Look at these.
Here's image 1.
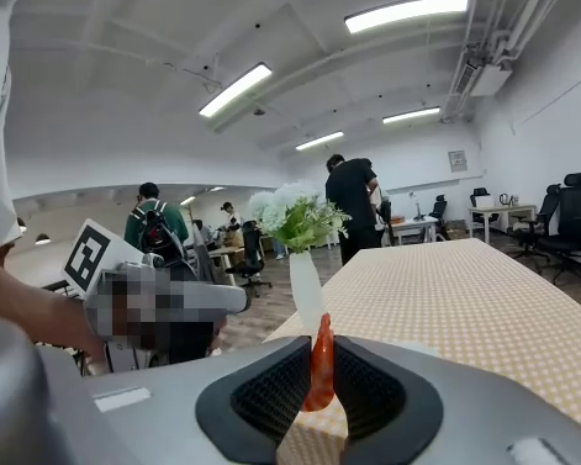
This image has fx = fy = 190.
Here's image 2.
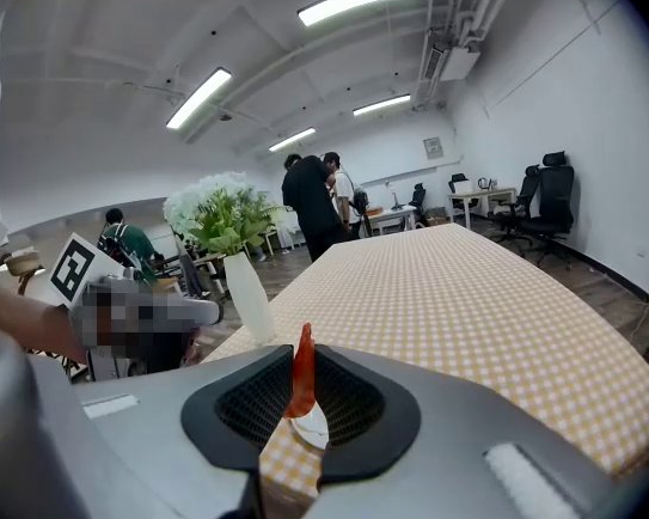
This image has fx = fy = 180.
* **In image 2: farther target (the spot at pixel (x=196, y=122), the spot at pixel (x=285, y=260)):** spot at pixel (x=285, y=260)
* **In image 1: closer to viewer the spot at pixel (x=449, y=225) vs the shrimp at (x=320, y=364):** shrimp at (x=320, y=364)
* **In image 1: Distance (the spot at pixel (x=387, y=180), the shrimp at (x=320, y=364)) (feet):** 17.2
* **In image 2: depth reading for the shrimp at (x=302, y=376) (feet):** 0.3
